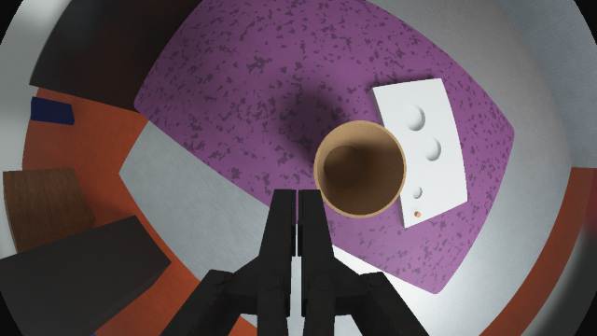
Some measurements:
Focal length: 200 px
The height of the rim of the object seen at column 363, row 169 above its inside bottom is 7.8 centimetres.
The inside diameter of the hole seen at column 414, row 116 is 3.6 centimetres.
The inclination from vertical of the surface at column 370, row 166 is 9°.
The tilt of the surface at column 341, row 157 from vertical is 90°.
